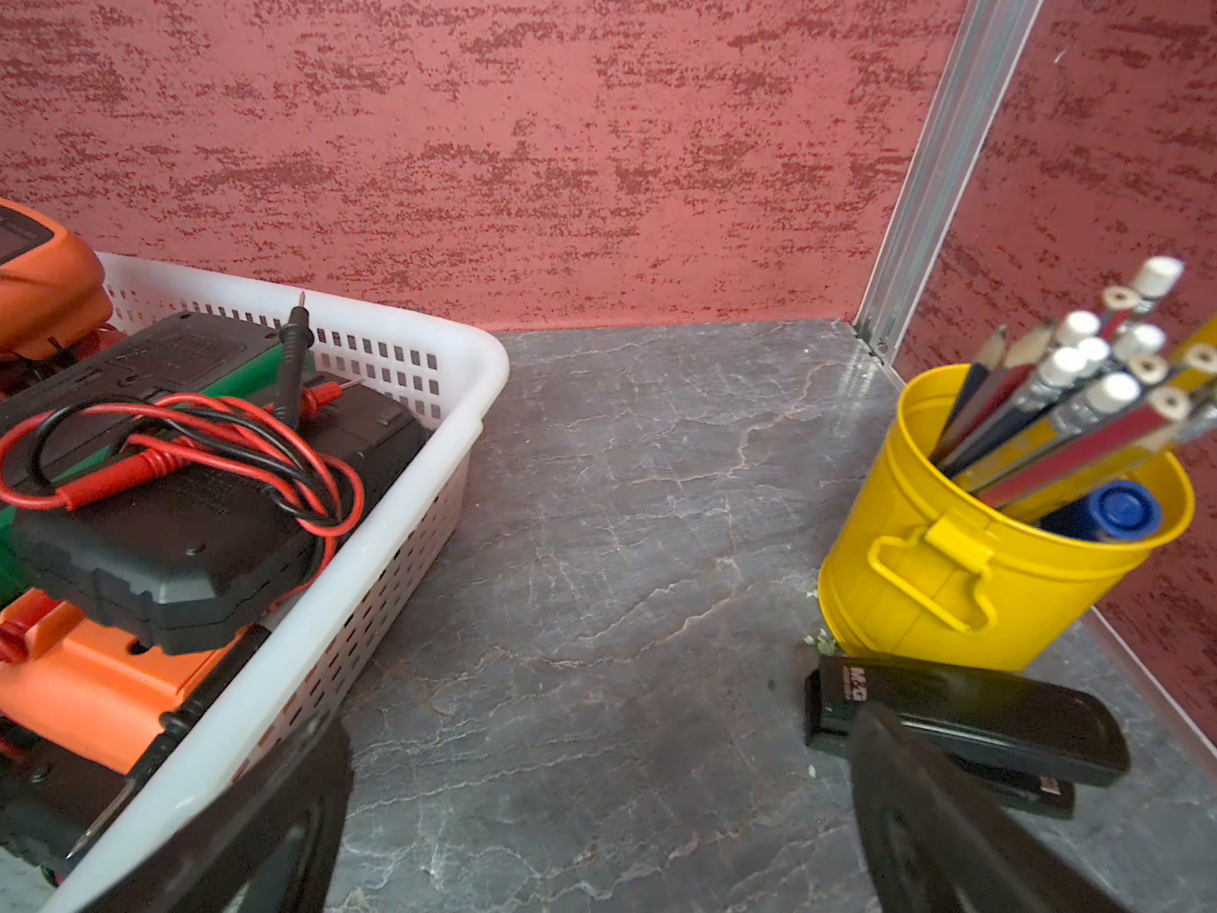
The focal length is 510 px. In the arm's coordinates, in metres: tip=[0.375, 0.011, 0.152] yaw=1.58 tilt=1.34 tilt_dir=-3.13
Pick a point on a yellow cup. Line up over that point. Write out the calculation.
Yellow cup: at (979, 568)
Where the gripper would land: below the image
Error right in the image ≈ 0.128 m
Error up in the image ≈ 0.068 m
Image right, in the arm's axes = (cos(yaw), sin(yaw)) = (cos(1.58), sin(1.58)) = (-0.009, 1.000)
Image up, in the arm's axes = (-sin(yaw), cos(yaw)) = (-1.000, -0.009)
Move = error right × image right + error up × image up = 0.128 × (-0.009, 1.000) + 0.068 × (-1.000, -0.009) = (-0.069, 0.127) m
Goal = tip + move = (0.375, 0.011) + (-0.069, 0.127) = (0.306, 0.138) m
Length of the move = √((-0.069)² + 0.127²) = 0.145 m
Lined up to begin with (within 0.02 m)? 0.145 ≥ 0.02, so no
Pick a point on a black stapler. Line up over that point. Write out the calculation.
Black stapler: at (979, 712)
Where the gripper would land: below the image
Error right in the image ≈ 0.141 m
Error up in the image ≈ 0.049 m
Image right, in the arm's axes = (cos(yaw), sin(yaw)) = (cos(1.58), sin(1.58)) = (-0.009, 1.000)
Image up, in the arm's axes = (-sin(yaw), cos(yaw)) = (-1.000, -0.009)
Move = error right × image right + error up × image up = 0.141 × (-0.009, 1.000) + 0.049 × (-1.000, -0.009) = (-0.050, 0.141) m
Goal = tip + move = (0.375, 0.011) + (-0.050, 0.141) = (0.325, 0.152) m
Length of the move = √((-0.050)² + 0.141²) = 0.150 m
Lined up to begin with (within 0.02 m)? 0.150 ≥ 0.02, so no
